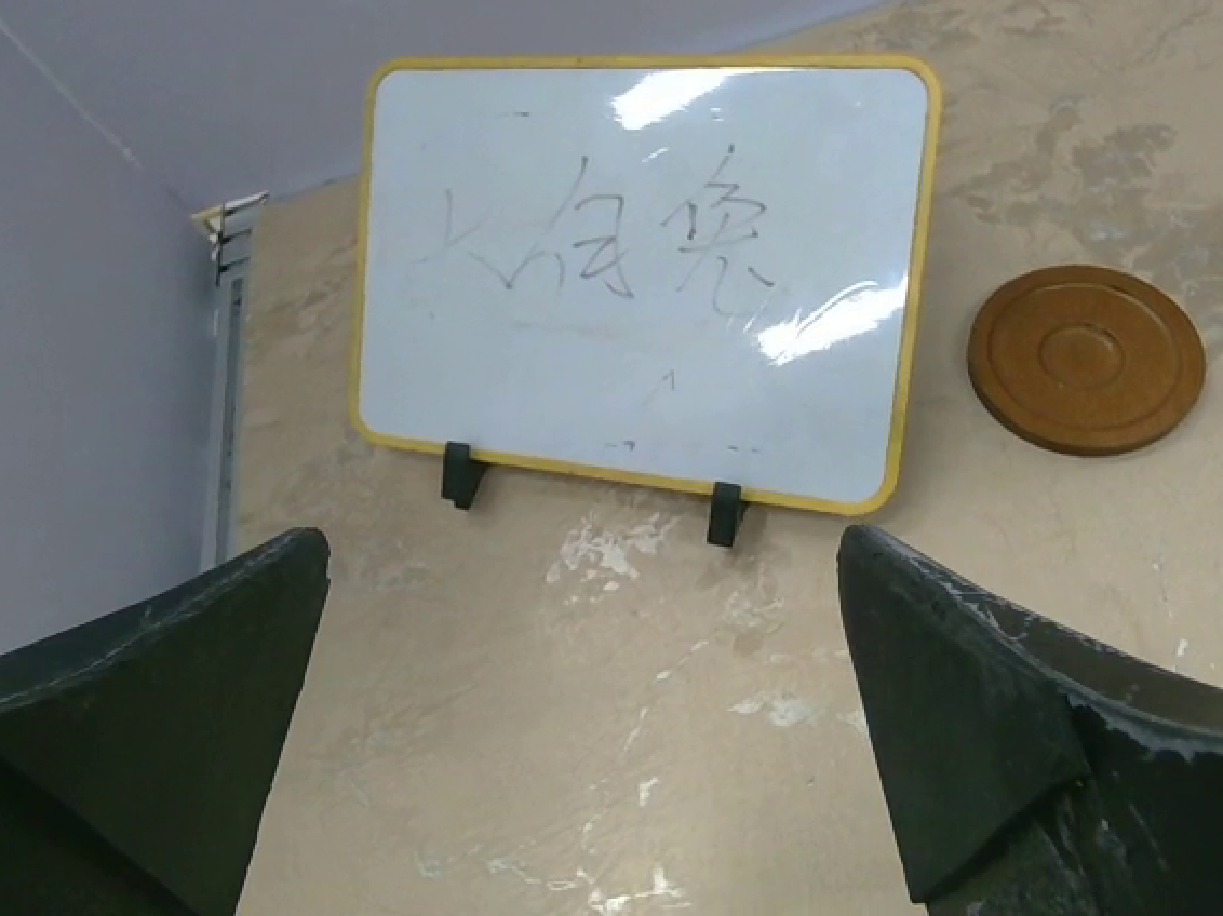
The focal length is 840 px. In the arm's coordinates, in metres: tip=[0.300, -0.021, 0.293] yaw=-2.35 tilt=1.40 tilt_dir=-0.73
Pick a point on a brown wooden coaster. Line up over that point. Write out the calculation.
Brown wooden coaster: pixel (1083, 359)
Where the gripper would land: (751, 777)
Gap right in the image ~ 0.187 m
Gap up in the image ~ 0.189 m
Image right, in the arm's axes = (cos(yaw), sin(yaw)) = (cos(-2.35), sin(-2.35)) = (-0.703, -0.711)
Image up, in the arm's axes = (-sin(yaw), cos(yaw)) = (0.711, -0.703)
Move = gap right * image right + gap up * image up = 0.187 * (-0.703, -0.711) + 0.189 * (0.711, -0.703) = (0.003, -0.266) m
Target = tip + move = (0.300, -0.021) + (0.003, -0.266) = (0.303, -0.287) m
Distance to move = sqrt(0.003**2 + (-0.266)**2) = 0.266 m
Lined up before the move (within 0.02 m)? 0.266 >= 0.02, so no
